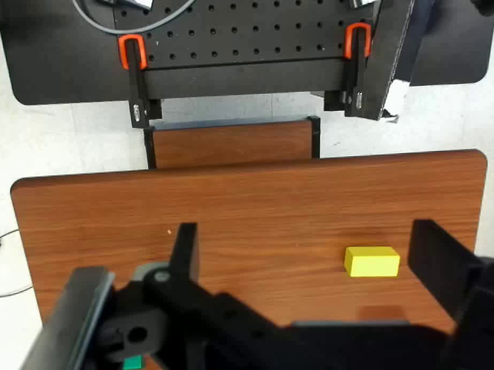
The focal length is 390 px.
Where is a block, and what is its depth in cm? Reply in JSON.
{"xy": [371, 261], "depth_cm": 49.9}
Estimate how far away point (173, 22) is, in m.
0.451
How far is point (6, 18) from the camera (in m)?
0.453
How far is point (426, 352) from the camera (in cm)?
8.6
